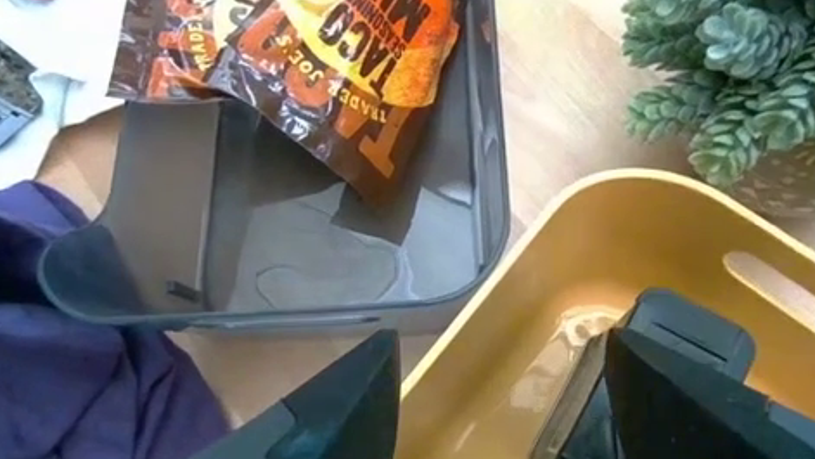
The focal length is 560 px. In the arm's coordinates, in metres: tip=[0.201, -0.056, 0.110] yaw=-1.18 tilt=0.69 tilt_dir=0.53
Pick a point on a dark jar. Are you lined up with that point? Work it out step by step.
Dark jar: pixel (575, 442)
Where the gripper would land, going straight down: (510, 402)
Error right in the picture ≈ 0.016 m
Error up in the picture ≈ -0.016 m
Picture right, in the arm's axes = (cos(yaw), sin(yaw)) = (cos(-1.18), sin(-1.18)) = (0.381, -0.925)
Picture up, in the arm's axes = (-sin(yaw), cos(yaw)) = (0.925, 0.381)
Move = error right × picture right + error up × picture up = 0.016 × (0.381, -0.925) + (-0.016) × (0.925, 0.381) = (-0.009, -0.021) m
New position = tip + move = (0.201, -0.056) + (-0.009, -0.021) = (0.192, -0.077) m
Distance to move = √((-0.009)² + (-0.021)²) = 0.023 m
Lined up (within 0.02 m)? 0.023 ≥ 0.02, so no
